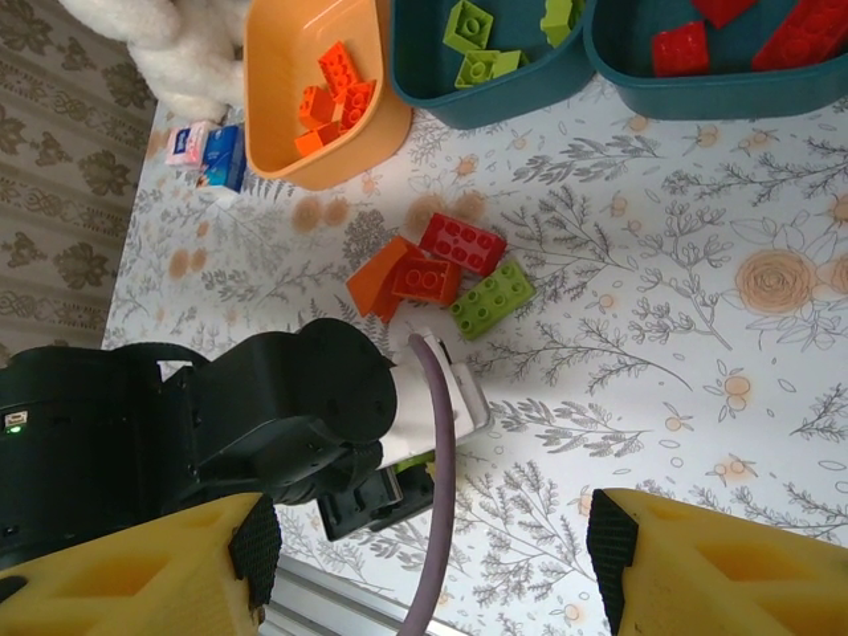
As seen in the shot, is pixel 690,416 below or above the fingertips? above
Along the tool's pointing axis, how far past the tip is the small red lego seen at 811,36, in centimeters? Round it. 26 centimeters
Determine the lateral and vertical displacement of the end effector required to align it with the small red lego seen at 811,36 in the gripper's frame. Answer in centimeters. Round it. right: 22 centimeters; up: 9 centimeters
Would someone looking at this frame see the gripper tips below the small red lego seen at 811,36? yes
